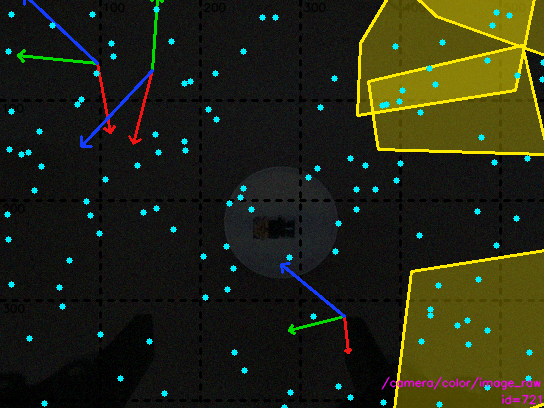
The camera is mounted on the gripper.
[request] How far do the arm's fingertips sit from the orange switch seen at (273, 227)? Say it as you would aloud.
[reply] Thirty-six centimetres.
